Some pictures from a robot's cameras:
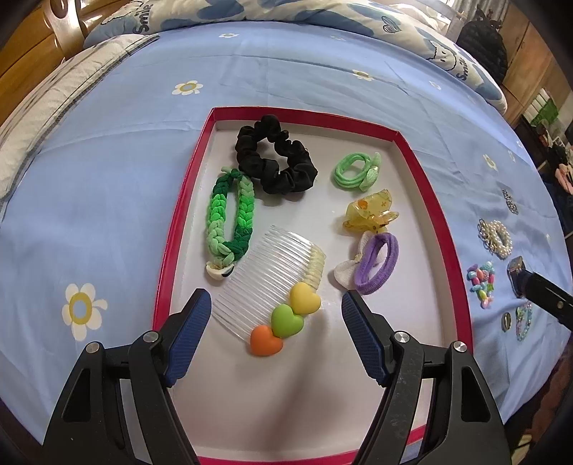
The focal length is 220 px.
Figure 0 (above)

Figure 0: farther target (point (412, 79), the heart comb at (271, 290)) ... Point (412, 79)
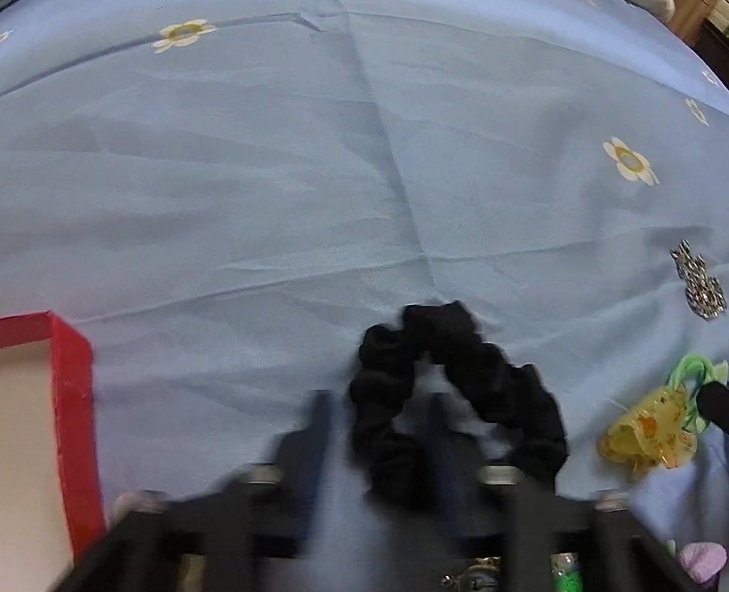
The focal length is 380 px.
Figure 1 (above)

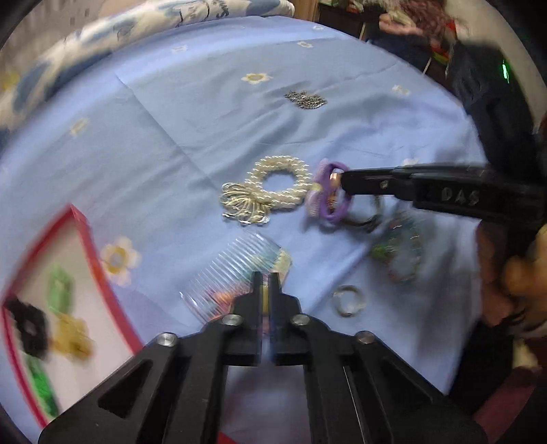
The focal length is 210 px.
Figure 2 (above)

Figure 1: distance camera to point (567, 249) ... 16 centimeters
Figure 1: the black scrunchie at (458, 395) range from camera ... 12 centimeters
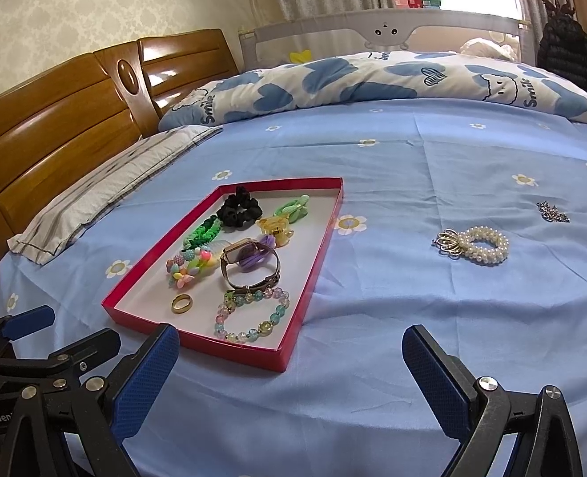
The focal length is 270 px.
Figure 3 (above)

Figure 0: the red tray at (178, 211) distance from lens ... 13 centimeters
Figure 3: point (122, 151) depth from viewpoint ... 96 centimeters
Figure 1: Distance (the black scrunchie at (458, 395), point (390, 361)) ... 3 centimeters
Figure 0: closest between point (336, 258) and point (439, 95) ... Point (336, 258)
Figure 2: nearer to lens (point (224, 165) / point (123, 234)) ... Point (123, 234)
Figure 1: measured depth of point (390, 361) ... 12 centimeters
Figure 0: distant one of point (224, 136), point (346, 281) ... Point (224, 136)
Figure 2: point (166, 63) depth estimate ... 33 centimeters
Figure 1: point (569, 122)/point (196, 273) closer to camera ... Point (196, 273)
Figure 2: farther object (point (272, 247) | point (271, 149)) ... Point (271, 149)
